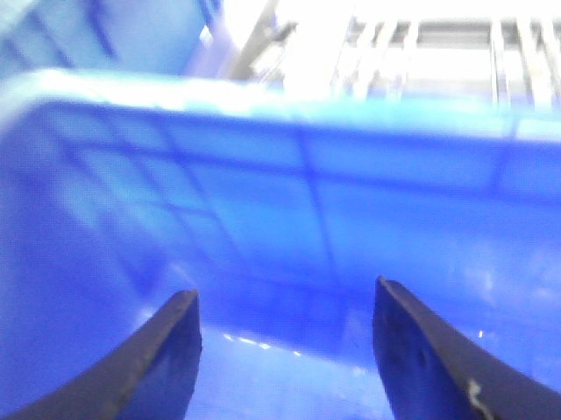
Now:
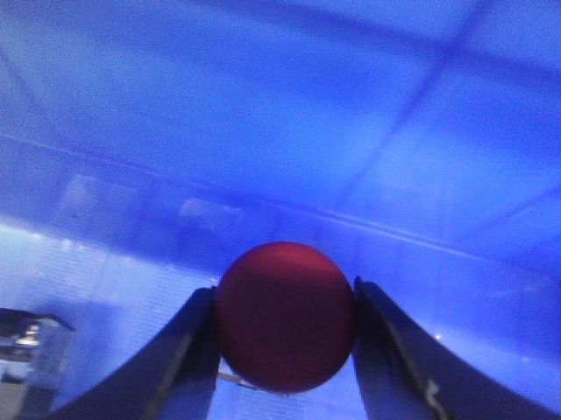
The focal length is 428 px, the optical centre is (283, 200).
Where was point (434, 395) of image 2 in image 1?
on the gripper
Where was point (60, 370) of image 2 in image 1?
out of view
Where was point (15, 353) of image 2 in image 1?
out of view
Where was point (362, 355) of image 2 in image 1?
on the gripper
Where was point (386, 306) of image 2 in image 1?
on the gripper
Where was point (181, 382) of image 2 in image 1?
on the gripper
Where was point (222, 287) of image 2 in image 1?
on the gripper
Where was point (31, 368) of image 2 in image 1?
out of view
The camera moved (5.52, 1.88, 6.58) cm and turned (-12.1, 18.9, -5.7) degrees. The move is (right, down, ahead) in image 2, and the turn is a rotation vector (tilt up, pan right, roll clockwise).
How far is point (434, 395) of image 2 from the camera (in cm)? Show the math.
In image 1: it moves with the camera, so can't triangulate
Estimated depth ≈ 6.6 cm
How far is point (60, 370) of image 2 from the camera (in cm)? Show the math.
In image 1: out of view, so can't triangulate
Estimated depth ≈ 17.3 cm
